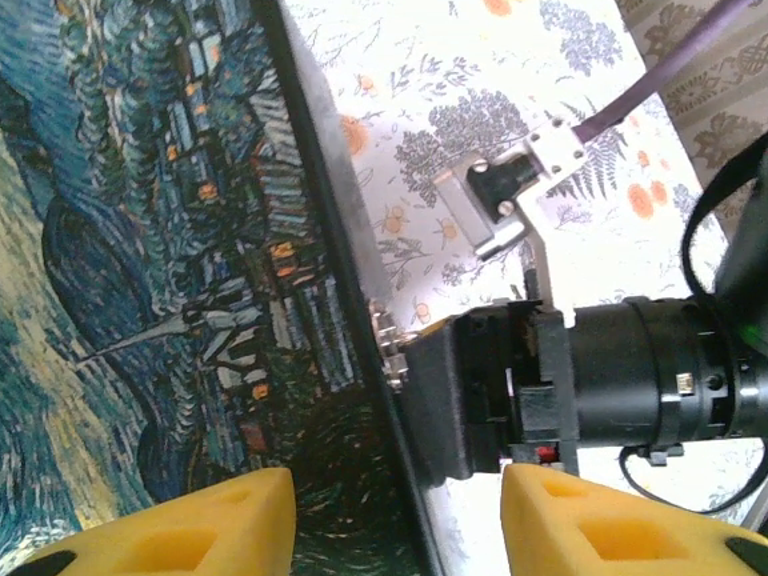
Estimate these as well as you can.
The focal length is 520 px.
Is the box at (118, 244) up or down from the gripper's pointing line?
Move up.
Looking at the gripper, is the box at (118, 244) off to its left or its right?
Left, as far as I can tell.
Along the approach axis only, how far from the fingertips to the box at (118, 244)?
3.4 cm or so.
